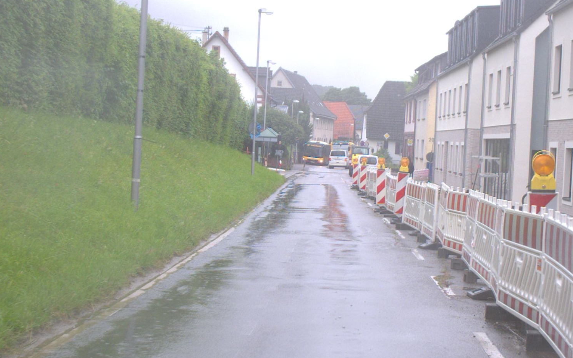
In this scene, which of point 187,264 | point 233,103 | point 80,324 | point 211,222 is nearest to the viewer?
point 80,324

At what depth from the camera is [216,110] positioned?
211 ft

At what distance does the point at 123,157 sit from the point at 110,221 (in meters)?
9.02

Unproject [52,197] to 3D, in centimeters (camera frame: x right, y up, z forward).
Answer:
(-291, -23, 1645)

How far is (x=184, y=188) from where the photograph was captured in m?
28.9

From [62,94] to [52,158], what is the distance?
11.6 metres

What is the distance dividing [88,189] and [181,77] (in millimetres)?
30184

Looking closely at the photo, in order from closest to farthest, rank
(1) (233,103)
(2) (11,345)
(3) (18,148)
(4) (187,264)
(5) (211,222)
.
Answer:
(2) (11,345) → (3) (18,148) → (4) (187,264) → (5) (211,222) → (1) (233,103)

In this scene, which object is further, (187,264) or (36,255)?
(187,264)

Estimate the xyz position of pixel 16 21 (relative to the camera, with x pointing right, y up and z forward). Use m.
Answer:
(-5.22, 3.04, 25.56)

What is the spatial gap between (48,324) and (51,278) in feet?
5.13

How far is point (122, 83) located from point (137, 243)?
69.0 ft

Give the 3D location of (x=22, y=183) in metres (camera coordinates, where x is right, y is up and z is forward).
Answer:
(-3.10, -0.05, 15.52)

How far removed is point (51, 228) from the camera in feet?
48.0

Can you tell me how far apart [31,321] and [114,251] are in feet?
18.7

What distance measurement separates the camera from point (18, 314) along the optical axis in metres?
10.5

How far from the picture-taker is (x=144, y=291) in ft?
51.5

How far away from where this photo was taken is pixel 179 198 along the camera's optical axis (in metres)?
26.7

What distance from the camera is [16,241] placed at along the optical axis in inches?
501

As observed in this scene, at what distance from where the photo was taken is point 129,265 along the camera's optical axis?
15.5 m

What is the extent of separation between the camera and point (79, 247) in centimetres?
1487

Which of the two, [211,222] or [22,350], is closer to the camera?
[22,350]

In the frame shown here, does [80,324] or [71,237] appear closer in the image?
[80,324]
